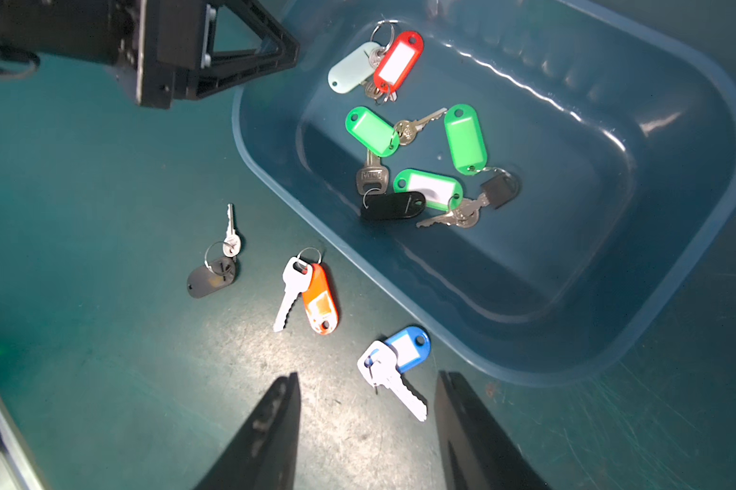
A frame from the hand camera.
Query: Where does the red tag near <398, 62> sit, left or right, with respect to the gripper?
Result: right
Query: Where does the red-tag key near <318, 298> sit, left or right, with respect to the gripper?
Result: left
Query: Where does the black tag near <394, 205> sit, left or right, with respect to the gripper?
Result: right
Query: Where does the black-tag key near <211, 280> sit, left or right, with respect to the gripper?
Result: left
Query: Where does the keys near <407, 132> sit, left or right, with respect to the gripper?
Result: right
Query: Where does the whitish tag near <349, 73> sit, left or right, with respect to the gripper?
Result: left
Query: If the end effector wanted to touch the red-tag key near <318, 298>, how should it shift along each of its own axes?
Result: left by 3.6 cm, down by 6.5 cm, forward by 12.6 cm
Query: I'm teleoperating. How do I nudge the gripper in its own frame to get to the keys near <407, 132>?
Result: right by 3.0 cm, up by 3.7 cm, forward by 18.0 cm
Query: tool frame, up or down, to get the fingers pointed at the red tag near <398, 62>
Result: up
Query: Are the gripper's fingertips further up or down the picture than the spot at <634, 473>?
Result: up
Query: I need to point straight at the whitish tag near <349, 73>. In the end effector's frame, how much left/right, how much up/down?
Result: left by 1.4 cm, up by 7.3 cm
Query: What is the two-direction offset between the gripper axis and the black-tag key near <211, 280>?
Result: left by 12.7 cm, down by 7.0 cm
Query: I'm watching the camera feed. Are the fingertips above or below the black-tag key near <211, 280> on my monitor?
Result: below
